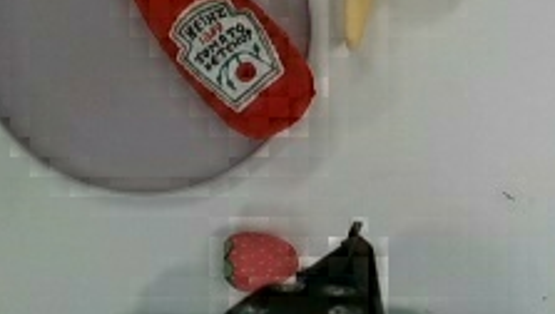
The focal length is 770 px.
Question: What's the depth to the plate at pixel (41,88)? Write "n/a" for anything that's not in the picture.
Answer: It's roughly 56.9 cm from the lens.

Question: which of the spot at pixel (404,31) and the ketchup at pixel (202,46) does the camera see from farther away
Write "n/a" for anything that's not in the picture.
Answer: Farther: the spot at pixel (404,31)

Question: What is the direct line distance between the spot at pixel (459,28) and the spot at pixel (125,48)?
Answer: Roughly 25.0 cm in a straight line.

